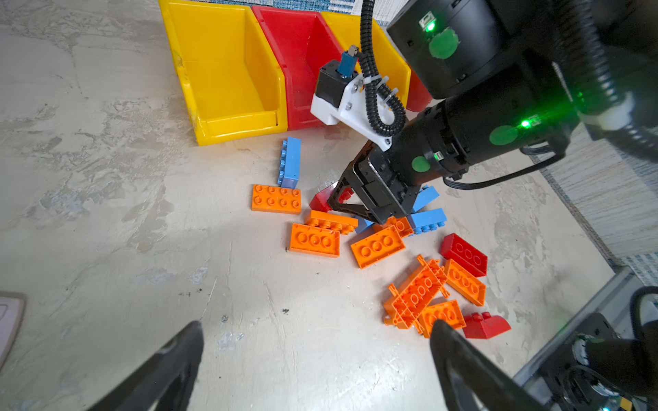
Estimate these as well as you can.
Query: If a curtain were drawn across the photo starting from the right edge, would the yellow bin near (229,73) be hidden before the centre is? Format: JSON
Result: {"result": "no"}
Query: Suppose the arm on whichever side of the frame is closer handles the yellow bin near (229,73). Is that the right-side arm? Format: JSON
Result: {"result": "no"}
